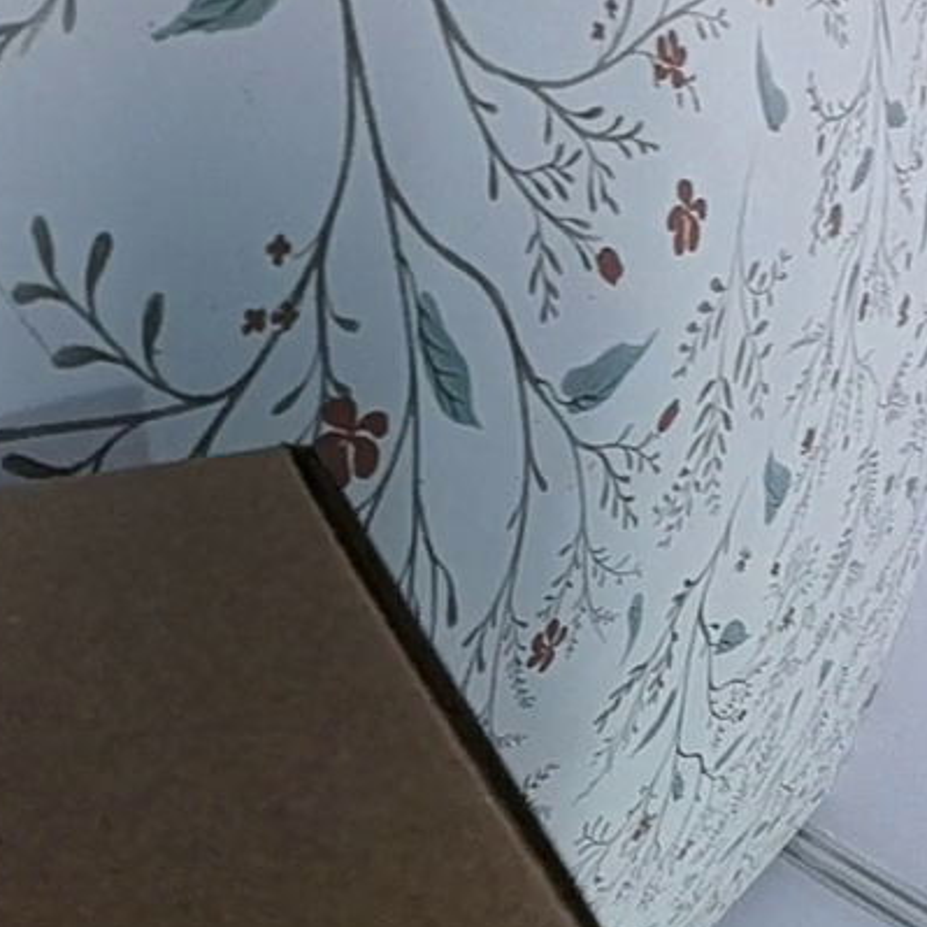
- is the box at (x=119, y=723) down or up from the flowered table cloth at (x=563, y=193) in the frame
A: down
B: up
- A
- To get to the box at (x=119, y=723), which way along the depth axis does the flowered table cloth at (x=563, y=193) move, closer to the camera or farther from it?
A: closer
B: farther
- A
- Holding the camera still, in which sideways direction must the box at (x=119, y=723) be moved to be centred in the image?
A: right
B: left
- A
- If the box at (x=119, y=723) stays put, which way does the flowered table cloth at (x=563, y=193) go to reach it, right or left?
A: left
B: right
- A
